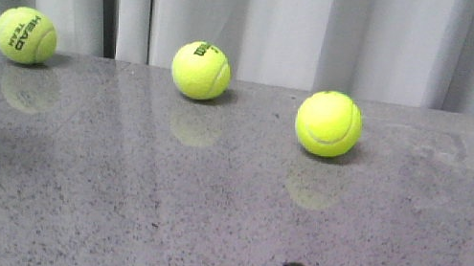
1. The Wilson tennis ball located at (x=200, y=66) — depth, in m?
Roughly 0.53m from the viewpoint.
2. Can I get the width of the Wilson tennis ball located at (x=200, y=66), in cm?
My estimate is 7cm.
